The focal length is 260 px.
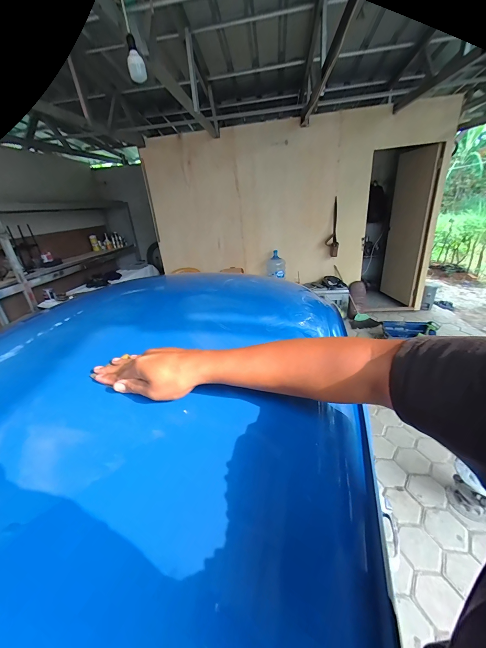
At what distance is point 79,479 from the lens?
327 millimetres

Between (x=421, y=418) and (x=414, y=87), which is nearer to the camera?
(x=421, y=418)

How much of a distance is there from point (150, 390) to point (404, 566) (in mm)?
1629

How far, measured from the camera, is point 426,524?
1.381 metres

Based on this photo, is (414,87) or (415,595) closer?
(415,595)

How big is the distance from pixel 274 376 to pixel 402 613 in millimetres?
1487

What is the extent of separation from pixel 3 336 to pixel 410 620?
1.831 meters

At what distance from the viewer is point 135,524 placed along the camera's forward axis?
0.948 ft

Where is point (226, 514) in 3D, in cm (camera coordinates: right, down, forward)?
(-1.9, 21.9, 30.2)

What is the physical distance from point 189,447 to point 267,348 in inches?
6.94

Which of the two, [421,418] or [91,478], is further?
[91,478]

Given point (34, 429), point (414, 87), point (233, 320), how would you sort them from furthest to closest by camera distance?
1. point (414, 87)
2. point (233, 320)
3. point (34, 429)

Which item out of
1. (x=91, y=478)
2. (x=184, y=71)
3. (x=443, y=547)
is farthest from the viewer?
(x=184, y=71)

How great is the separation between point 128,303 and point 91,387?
0.357 m

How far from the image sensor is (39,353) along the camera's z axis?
555 millimetres

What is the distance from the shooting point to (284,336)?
61.9 centimetres

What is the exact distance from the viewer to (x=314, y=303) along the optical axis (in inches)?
34.28

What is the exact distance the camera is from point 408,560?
1.274 m

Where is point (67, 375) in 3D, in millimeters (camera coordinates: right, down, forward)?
(-322, 94, 483)

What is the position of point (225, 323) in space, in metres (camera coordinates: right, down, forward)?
(-0.043, -0.002, 0.635)

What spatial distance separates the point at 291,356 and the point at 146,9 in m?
1.472

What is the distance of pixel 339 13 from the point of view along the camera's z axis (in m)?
1.457

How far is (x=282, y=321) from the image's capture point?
67.5cm
